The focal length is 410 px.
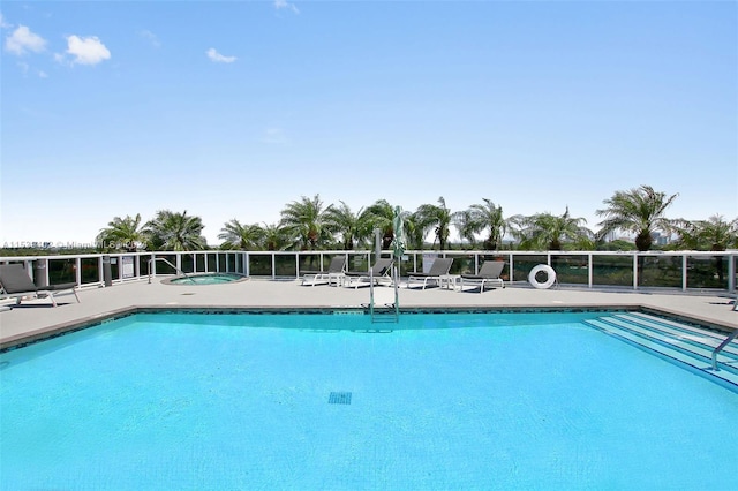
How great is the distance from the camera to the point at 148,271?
14117mm

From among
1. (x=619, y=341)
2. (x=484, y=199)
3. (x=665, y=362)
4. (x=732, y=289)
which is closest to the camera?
(x=665, y=362)

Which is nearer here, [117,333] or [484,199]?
[117,333]

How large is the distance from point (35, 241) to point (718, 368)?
135 feet

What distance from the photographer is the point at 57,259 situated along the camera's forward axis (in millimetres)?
10109

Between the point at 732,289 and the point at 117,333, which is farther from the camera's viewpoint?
the point at 732,289

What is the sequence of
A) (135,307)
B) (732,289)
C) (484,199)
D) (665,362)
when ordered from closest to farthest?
(665,362)
(135,307)
(732,289)
(484,199)

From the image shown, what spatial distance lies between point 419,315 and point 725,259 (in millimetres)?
7754

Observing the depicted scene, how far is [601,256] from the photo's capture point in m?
11.1

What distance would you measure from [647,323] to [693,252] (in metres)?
4.17

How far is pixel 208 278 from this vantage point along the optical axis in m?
14.2

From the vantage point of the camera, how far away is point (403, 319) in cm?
789

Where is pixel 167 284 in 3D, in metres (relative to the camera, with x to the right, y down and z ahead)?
(-6.20, 1.19, 12.66)

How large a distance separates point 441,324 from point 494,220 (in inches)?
516

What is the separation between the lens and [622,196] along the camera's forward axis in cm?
1769

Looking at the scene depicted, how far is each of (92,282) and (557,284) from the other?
1304cm

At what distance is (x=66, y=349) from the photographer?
239 inches

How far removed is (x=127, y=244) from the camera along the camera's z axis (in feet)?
75.2

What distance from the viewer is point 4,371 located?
5.11 meters

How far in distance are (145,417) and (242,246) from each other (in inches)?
798

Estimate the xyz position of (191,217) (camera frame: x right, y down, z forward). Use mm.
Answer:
(-10485, -1673, 24328)

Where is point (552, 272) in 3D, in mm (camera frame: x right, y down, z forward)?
(5049, 744, 11273)

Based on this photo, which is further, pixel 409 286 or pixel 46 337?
pixel 409 286
